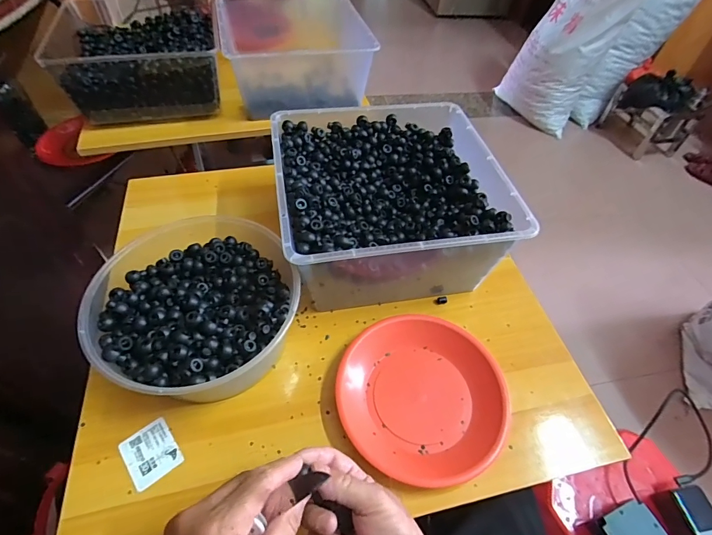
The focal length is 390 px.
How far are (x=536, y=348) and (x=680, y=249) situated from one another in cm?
109.0

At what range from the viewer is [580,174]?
58.90 inches

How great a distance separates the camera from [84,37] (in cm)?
77.5

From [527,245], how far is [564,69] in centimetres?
65.4

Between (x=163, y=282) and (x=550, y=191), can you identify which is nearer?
(x=163, y=282)

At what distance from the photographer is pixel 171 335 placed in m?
0.409

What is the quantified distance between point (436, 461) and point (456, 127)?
47.1cm

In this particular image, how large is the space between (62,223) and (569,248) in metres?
1.608

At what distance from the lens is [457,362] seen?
1.604ft

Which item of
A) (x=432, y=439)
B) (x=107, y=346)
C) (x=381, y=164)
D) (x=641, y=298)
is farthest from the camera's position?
(x=641, y=298)

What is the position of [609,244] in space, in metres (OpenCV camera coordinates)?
(0.936, -0.085, 1.422)

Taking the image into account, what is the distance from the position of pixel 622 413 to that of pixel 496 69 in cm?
144.5

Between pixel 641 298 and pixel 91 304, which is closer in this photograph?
pixel 91 304

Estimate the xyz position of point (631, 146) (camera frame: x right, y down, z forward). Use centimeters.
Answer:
(105.5, -46.3, 147.5)

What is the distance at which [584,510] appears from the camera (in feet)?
1.981

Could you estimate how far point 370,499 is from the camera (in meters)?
0.321

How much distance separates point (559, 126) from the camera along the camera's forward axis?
1.507m

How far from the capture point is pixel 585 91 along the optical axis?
1.452 meters

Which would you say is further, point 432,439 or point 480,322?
point 480,322

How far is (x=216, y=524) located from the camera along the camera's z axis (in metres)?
0.252

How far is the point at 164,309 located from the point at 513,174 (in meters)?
1.555

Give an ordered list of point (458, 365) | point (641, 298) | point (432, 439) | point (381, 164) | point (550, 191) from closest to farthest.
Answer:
point (432, 439) → point (458, 365) → point (381, 164) → point (641, 298) → point (550, 191)

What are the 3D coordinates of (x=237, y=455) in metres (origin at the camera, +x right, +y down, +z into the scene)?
(-0.129, 0.204, 0.419)
